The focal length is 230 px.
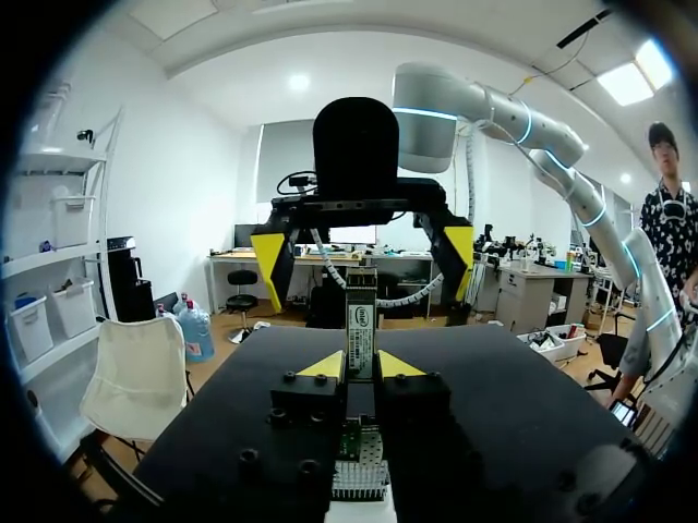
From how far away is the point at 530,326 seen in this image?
152.1cm

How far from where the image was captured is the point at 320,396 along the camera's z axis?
6.9cm

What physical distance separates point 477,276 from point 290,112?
306.9 cm

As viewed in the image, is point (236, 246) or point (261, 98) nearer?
point (261, 98)

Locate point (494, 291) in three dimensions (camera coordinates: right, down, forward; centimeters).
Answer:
(134.5, 24.7, 200.0)

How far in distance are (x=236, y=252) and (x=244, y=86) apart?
204.0 cm

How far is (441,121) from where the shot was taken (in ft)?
0.821

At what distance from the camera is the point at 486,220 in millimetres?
2725

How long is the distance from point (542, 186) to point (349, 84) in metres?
2.890

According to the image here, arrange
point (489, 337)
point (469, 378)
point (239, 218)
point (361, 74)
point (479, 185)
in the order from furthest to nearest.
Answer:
point (239, 218)
point (479, 185)
point (361, 74)
point (489, 337)
point (469, 378)

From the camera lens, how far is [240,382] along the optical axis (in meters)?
0.322

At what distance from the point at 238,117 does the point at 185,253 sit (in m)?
1.900

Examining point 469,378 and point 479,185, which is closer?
point 469,378

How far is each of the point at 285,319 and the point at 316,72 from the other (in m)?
2.699

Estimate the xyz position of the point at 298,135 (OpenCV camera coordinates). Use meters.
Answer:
(-0.845, -1.808, 2.716)

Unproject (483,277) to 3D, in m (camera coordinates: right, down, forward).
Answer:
(1.320, 0.113, 2.192)

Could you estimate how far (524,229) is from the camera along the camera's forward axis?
2.676m

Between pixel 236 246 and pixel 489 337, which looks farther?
pixel 236 246

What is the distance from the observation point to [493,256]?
1.887 meters

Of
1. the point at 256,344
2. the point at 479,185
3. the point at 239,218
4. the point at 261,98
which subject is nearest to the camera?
the point at 256,344

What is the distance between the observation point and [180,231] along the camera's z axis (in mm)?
1805

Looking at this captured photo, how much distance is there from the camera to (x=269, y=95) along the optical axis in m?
1.923

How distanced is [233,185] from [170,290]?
68.02 inches
